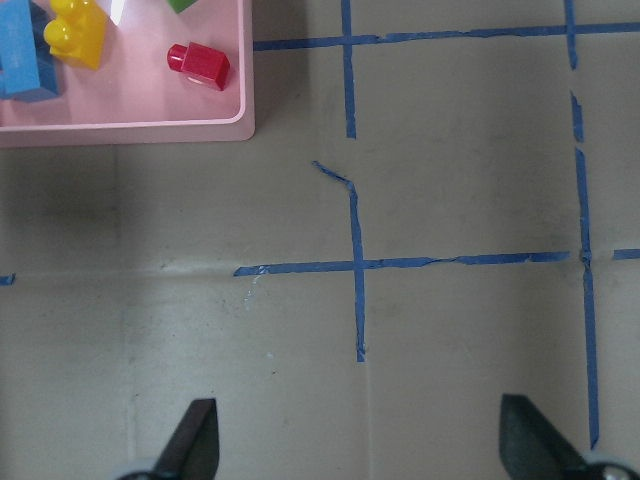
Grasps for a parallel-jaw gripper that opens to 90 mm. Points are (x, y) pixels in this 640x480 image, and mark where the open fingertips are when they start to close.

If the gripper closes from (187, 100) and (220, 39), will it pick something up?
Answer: Yes

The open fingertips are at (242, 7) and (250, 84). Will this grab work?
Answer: No

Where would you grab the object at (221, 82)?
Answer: [[192, 93], [209, 45]]

